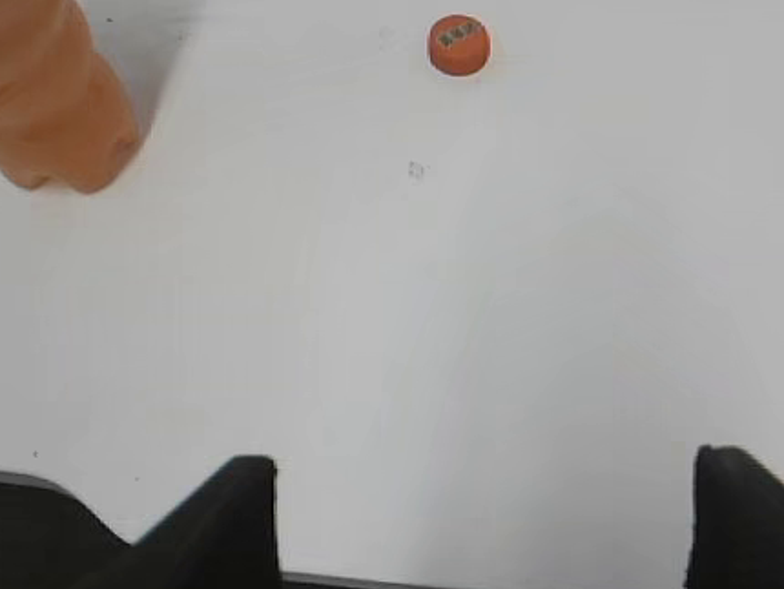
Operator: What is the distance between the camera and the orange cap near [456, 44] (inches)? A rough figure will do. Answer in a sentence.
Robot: From the lens, the orange cap near [456, 44] is about 17 inches away.
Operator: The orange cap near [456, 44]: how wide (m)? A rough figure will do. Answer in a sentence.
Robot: Width-wise, the orange cap near [456, 44] comes in at 0.03 metres.
